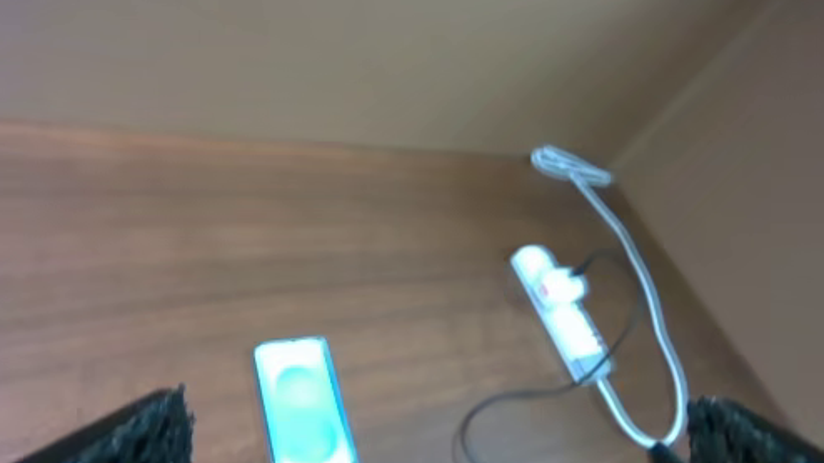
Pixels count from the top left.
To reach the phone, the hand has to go left.
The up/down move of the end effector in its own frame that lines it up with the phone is 0.301 m down.
